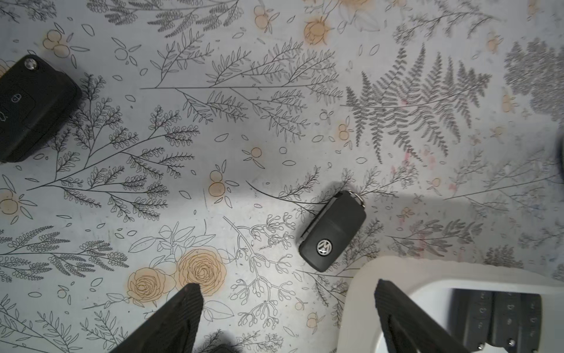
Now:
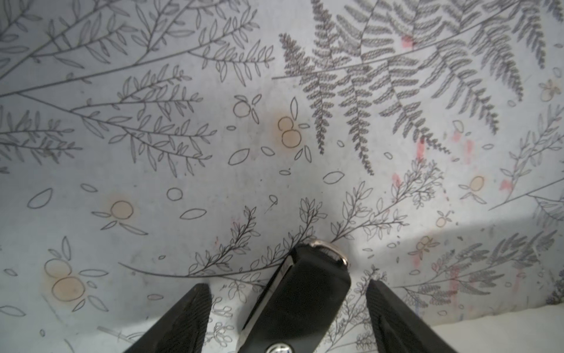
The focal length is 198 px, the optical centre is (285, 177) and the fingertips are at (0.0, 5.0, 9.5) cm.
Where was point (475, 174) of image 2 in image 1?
[435, 176]
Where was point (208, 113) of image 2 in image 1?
[308, 114]
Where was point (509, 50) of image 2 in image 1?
[453, 115]
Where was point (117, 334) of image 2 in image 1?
[231, 224]
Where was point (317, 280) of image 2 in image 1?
[350, 210]
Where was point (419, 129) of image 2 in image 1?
[407, 145]
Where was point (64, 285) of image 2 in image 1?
[215, 186]
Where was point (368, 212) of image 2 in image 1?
[377, 184]
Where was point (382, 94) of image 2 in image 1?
[389, 123]
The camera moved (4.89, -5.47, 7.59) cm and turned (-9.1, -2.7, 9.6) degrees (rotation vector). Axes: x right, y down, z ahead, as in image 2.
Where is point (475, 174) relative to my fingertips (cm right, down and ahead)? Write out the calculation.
In image 1: (435, 176)
Lens distortion: small
Without the rotation = (435, 176) rotated by (9.1, 2.7, -9.6) degrees = (449, 116)
Disparity in y = 116 − 174 = -58 px
Pixels from centre = 116 − 177 = -61 px
Depth = (focal length × move down − pixels from centre × move ahead) ÷ disparity = (198 × (-5.47) − (-61) × 7.59) ÷ (-58) = (-1083.06 − (-462.99)) ÷ (-58) = -620.07 ÷ (-58) = 10.7 cm
Right of the camera = (x − centre x) × depth ÷ focal length = (475 − 285) × 10.7 ÷ 198 = 10.3 cm
Down from the camera = (y − centre y) × depth ÷ focal length = (174 − 177) × 10.7 ÷ 198 = -0.2 cm
Offset = (right, down, depth) − fingertips = (10.3, -0.2, 10.7) − (0.0, 5.0, 9.5) = (10.3, -5.2, 1.2) cm
Would closing now pinch that exact spot? no
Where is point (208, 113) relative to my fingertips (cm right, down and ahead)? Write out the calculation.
In image 1: (308, 114)
Lens distortion: small
Without the rotation = (308, 114) rotated by (9.1, 2.7, -9.6) degrees = (305, 73)
Disparity in x = 305 − 208 = 97 px
Pixels from centre = 305 − 285 = 20 px
Depth = (focal length × move right − pixels from centre × move ahead) ÷ disparity = (198 × 4.89 − 20 × 7.59) ÷ 97 = (968.22 − 151.8) ÷ 97 = 816.42 ÷ 97 = 8.4 cm
Right of the camera = (x − centre x) × depth ÷ focal length = (208 − 285) × 8.4 ÷ 198 = -3.3 cm
Down from the camera = (y − centre y) × depth ÷ focal length = (113 − 177) × 8.4 ÷ 198 = -2.7 cm
Offset = (right, down, depth) − fingertips = (-3.3, -2.7, 8.4) − (0.0, 5.0, 9.5) = (-3.3, -7.7, -1.1) cm
Would closing now pinch that exact spot? no
